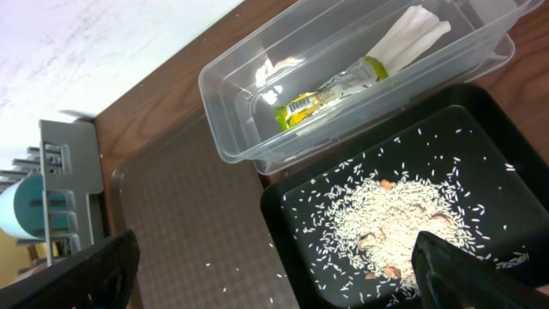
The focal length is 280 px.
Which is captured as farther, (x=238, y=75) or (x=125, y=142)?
(x=125, y=142)

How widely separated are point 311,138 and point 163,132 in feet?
0.958

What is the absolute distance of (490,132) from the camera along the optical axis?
28.4cm

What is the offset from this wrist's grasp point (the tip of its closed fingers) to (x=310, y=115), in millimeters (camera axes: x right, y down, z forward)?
(46, -79, 230)

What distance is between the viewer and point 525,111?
10.99 inches

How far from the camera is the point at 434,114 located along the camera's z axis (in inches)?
12.26

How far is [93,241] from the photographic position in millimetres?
482

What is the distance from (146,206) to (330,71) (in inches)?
14.83

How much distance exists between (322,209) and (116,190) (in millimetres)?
399

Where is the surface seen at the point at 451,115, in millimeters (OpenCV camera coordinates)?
(198, -42, 304)

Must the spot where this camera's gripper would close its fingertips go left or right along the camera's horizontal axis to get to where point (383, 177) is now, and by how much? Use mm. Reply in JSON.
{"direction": "right", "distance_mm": 130}

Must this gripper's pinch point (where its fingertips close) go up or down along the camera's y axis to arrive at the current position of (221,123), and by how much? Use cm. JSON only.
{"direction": "up", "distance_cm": 7.1}

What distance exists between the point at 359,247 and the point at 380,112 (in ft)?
0.523

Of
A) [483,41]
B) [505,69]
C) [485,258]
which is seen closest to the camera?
[483,41]

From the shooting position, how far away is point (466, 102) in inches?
11.66

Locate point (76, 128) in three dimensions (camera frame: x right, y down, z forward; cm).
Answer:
(-38.9, -5.0, 55.0)

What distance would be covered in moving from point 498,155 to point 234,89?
0.311m

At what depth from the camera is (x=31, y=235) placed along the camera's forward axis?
447mm

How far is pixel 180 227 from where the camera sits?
1.458 ft

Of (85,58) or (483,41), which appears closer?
(483,41)

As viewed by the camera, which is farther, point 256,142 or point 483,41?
point 256,142

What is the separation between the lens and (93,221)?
49.7cm

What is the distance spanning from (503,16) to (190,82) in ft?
1.378

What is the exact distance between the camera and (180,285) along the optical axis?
42.7 cm

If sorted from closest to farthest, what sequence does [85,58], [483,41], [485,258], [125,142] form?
[483,41]
[485,258]
[85,58]
[125,142]

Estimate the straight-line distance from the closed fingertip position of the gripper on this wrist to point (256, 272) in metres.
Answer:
0.307

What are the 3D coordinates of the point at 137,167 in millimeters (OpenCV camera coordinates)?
(-246, 26, 509)
